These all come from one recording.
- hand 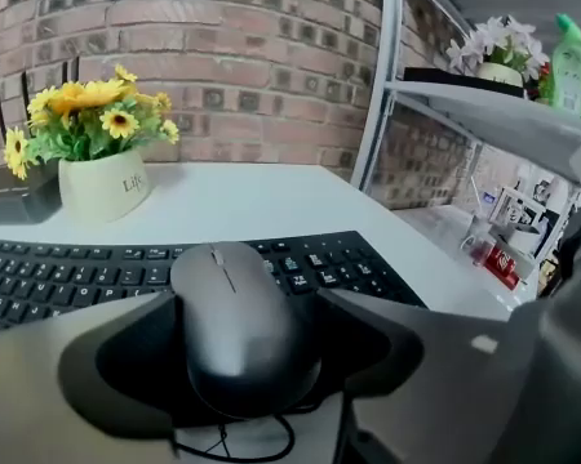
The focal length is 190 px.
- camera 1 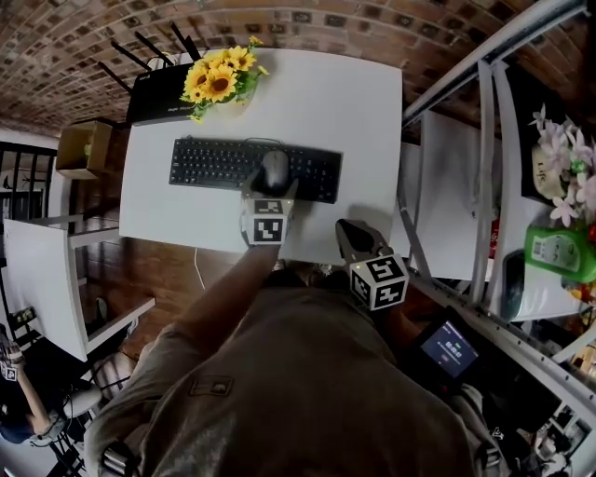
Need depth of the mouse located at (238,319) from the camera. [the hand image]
Approximately 79 millimetres.
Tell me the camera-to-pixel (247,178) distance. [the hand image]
Approximately 362 millimetres.
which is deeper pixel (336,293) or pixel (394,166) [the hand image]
Pixel (394,166).
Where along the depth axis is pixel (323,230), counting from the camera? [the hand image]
Approximately 266 millimetres.
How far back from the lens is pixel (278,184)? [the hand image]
Approximately 363 millimetres.
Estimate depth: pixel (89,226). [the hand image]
Approximately 156 millimetres.
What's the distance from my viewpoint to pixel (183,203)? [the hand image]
Approximately 245 millimetres.
